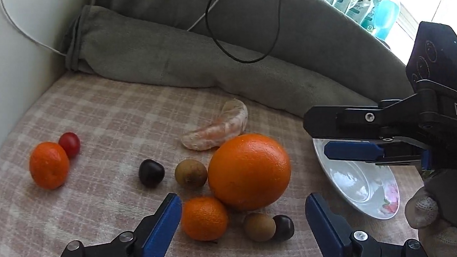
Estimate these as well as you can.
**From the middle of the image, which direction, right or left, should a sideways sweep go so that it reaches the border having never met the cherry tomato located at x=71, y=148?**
Right

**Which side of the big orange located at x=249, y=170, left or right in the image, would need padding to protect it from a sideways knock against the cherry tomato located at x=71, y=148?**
Left

